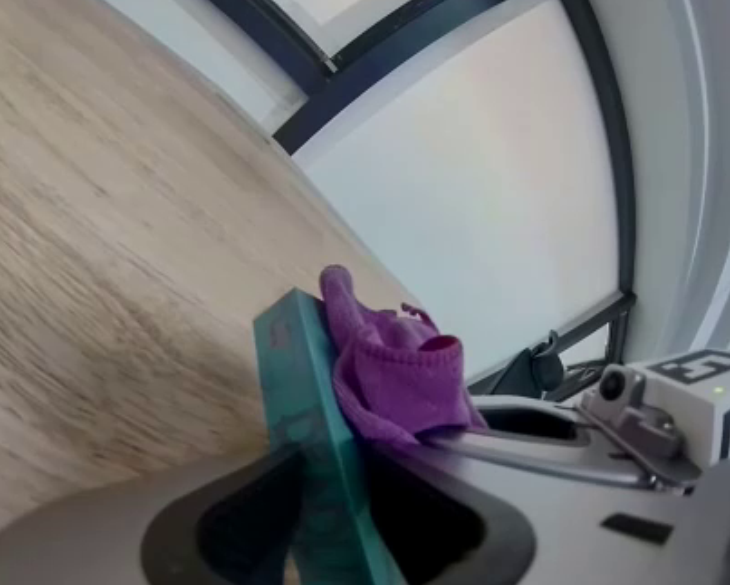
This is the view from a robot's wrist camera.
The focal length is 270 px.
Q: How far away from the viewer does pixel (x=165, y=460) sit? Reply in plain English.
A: The estimated depth of pixel (x=165, y=460) from the camera is 6.7 centimetres.
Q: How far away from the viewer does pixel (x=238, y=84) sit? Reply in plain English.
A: The estimated depth of pixel (x=238, y=84) from the camera is 59.7 centimetres.
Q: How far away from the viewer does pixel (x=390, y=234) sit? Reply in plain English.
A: The estimated depth of pixel (x=390, y=234) from the camera is 96.7 centimetres.
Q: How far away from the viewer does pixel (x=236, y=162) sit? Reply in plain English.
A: The estimated depth of pixel (x=236, y=162) from the camera is 25.2 centimetres.
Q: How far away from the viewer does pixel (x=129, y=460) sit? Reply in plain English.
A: The estimated depth of pixel (x=129, y=460) from the camera is 5.6 centimetres.
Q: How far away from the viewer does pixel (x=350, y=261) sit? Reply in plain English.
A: The estimated depth of pixel (x=350, y=261) from the camera is 38.3 centimetres.
